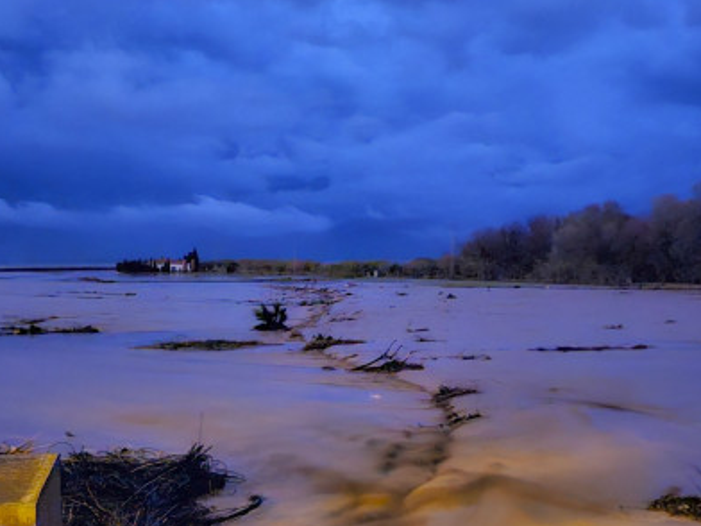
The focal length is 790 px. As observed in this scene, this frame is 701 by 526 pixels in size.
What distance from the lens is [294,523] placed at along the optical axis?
6.54 meters

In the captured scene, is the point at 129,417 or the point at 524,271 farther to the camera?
the point at 524,271

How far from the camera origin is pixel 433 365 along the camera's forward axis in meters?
17.7

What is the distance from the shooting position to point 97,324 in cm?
3230

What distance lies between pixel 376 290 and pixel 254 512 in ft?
145

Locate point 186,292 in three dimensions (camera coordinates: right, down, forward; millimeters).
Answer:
(-13696, 2525, 64838)

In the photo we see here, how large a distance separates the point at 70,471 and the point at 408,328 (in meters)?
20.6

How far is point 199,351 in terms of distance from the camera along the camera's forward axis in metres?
21.8

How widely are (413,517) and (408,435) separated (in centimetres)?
348

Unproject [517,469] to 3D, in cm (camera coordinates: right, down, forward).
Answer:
(169, 214, 830)

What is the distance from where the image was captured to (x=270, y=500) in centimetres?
722

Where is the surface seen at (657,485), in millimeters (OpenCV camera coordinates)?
(2856, 2134, 7810)

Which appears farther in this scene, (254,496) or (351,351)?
(351,351)

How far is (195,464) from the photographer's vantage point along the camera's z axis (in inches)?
295

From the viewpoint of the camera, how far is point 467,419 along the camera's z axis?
36.8 feet

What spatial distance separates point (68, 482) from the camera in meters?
6.26

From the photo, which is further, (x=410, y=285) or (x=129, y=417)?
(x=410, y=285)

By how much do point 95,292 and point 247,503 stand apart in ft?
212

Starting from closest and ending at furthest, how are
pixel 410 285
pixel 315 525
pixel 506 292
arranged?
pixel 315 525
pixel 506 292
pixel 410 285

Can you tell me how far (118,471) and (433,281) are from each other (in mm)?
56778

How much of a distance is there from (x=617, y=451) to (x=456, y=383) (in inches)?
229

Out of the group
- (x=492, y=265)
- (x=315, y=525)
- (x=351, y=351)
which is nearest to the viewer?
(x=315, y=525)

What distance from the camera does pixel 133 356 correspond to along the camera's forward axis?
20301 mm
